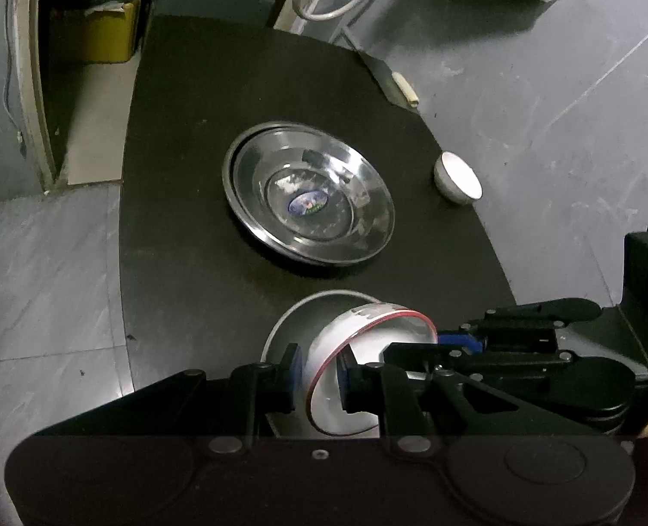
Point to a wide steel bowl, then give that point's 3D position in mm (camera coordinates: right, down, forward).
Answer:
(308, 202), at (-14, -57, 297)

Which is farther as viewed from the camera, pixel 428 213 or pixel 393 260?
pixel 428 213

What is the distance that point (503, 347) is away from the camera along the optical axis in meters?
0.179

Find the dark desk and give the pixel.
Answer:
[179,236]

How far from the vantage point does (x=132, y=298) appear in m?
0.192

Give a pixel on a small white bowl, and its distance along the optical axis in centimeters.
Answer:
(459, 178), 42.8 centimeters

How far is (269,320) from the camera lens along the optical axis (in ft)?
0.768

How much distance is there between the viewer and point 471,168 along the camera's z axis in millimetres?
474

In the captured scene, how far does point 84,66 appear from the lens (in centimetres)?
106.4

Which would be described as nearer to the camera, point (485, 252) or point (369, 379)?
point (369, 379)

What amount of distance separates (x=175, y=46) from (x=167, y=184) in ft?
0.861

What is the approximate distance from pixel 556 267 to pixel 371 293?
0.953ft

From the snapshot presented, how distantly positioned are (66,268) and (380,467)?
106.7 cm

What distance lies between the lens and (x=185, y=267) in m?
0.222

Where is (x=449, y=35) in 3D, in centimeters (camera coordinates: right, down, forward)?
(22.8, -41.6, 44.7)

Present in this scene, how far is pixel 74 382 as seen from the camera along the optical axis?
2.094 ft

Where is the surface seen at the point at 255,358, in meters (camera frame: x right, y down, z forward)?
(-0.048, 0.067, 0.216)

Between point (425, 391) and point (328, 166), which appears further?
point (328, 166)

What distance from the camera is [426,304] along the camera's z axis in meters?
0.321

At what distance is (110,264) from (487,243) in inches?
38.93

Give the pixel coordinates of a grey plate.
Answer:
(291, 322)
